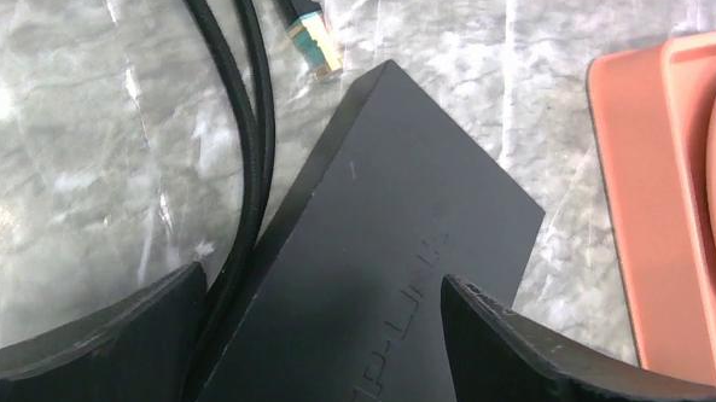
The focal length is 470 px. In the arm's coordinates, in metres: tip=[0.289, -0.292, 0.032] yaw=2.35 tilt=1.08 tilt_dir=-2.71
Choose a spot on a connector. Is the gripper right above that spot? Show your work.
Connector: at (301, 12)
Going straight down, the gripper lands at: (322, 283)
Gap right in the picture ≈ -0.001 m
Gap up in the picture ≈ 0.099 m
Picture right, in the arm's axes = (cos(yaw), sin(yaw)) = (cos(2.35), sin(2.35)) = (-0.703, 0.711)
Picture up, in the arm's axes = (-sin(yaw), cos(yaw)) = (-0.711, -0.703)
Move = gap right * picture right + gap up * picture up = -0.001 * (-0.703, 0.711) + 0.099 * (-0.711, -0.703) = (-0.070, -0.070) m
Goal = tip + move = (0.289, -0.292) + (-0.070, -0.070) = (0.219, -0.362) m
Length of the move = sqrt((-0.070)^2 + (-0.070)^2) = 0.099 m
Lined up (within 0.02 m)? 0.099 >= 0.02, so no
